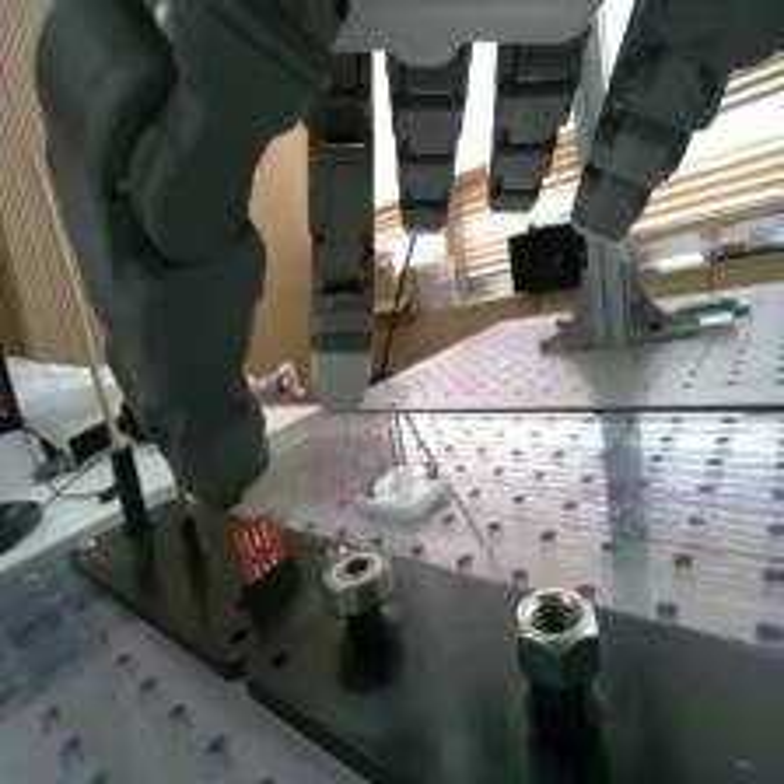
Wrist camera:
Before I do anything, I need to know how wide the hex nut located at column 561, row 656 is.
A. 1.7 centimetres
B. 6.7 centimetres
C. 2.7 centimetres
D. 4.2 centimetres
A
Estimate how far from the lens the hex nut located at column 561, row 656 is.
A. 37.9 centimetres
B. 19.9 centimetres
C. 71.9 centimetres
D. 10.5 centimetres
D
